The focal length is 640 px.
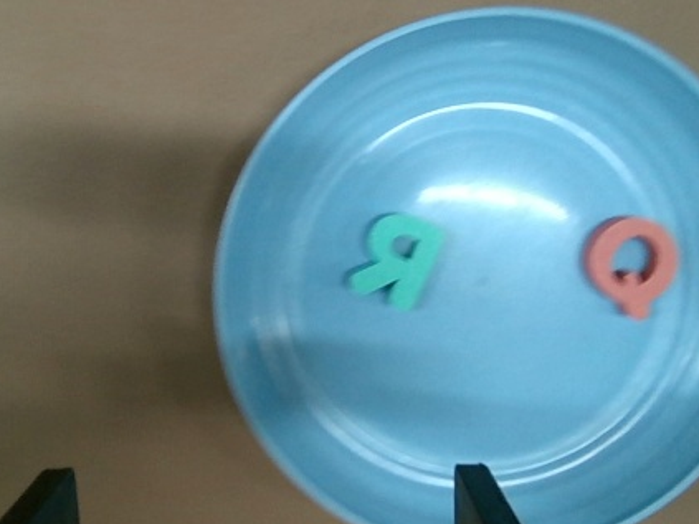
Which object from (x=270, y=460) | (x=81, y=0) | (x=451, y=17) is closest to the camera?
(x=451, y=17)

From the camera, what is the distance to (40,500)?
12.9 cm

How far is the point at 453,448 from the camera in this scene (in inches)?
10.01

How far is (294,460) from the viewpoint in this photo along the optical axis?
237 millimetres

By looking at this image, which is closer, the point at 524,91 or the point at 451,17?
the point at 451,17

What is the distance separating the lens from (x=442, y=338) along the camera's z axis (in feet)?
0.818

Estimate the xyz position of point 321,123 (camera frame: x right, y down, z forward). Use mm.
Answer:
(-10, -49, 225)

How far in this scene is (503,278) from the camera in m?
0.247

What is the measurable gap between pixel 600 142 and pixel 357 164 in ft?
0.293

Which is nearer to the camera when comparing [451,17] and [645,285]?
[451,17]

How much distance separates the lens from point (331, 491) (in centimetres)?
24.0

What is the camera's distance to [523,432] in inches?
10.00

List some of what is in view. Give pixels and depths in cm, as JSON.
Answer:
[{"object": "blue plate", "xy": [275, 389], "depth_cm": 24.0}]

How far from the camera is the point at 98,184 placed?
0.798 feet

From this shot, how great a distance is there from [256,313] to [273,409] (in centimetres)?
3.6

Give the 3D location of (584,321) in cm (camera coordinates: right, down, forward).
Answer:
(8.9, 2.2, 24.9)

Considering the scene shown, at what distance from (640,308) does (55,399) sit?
23.1cm

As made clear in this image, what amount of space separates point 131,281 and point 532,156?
0.530ft
